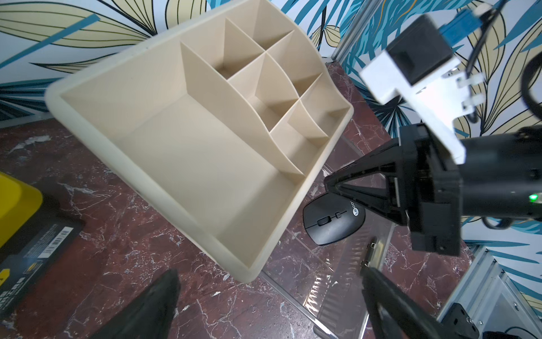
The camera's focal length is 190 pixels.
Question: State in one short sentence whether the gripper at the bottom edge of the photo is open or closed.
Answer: The gripper is open.

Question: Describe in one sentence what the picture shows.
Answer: An empty beige compartment tray sits on a dark reddish marbled surface beside a black computer mouse, with a black and white robotic arm reaching in from the right, a yellow and black object at the left, and leaf-patterned material in the background.

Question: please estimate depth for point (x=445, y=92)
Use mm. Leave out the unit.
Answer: 131

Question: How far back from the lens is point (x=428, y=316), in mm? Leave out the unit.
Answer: 64

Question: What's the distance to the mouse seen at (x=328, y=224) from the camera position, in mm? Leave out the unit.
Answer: 236

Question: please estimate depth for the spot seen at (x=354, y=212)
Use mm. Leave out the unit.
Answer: 245

